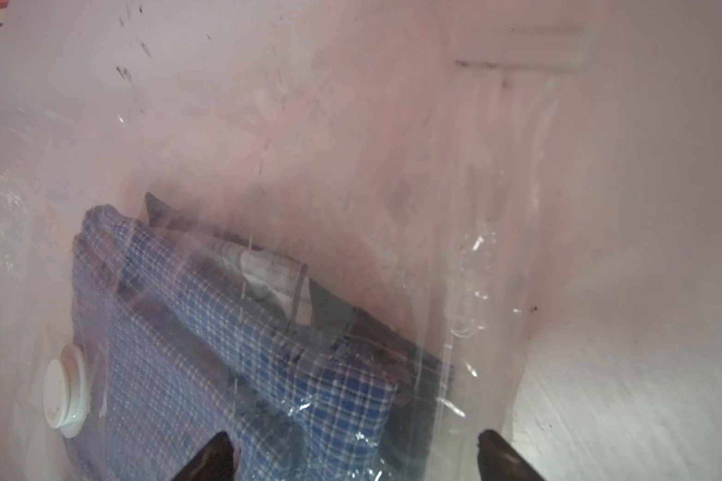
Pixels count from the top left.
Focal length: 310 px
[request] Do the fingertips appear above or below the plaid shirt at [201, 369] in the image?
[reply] below
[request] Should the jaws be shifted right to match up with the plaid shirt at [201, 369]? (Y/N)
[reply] N
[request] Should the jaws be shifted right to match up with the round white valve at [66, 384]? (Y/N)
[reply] N
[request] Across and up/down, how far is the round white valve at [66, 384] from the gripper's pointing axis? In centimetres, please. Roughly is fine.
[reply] left by 18 cm, down by 5 cm
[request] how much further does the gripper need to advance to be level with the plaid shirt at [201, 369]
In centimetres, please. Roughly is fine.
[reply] 5 cm
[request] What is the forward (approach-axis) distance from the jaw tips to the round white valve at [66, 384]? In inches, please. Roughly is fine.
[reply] 3 in
